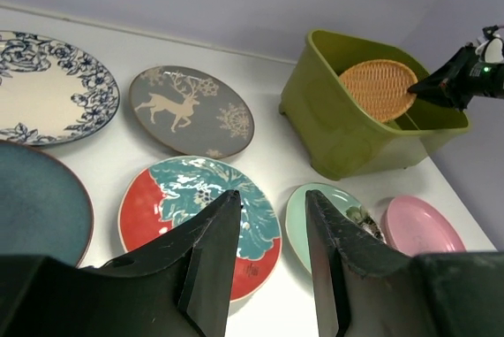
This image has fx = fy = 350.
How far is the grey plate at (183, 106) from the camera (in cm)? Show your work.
Physical span ≈ 21.1 cm
Edges: (132, 82), (250, 141)
Span in the image = √((250 − 132)² + (141 − 82)²) = 132 px
Depth = focal length × physical span ÷ span in the image = 350 × 21.1 ÷ 132 = 55.9 cm
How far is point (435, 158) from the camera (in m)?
0.93
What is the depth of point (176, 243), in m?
0.09
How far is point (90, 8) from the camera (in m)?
0.62
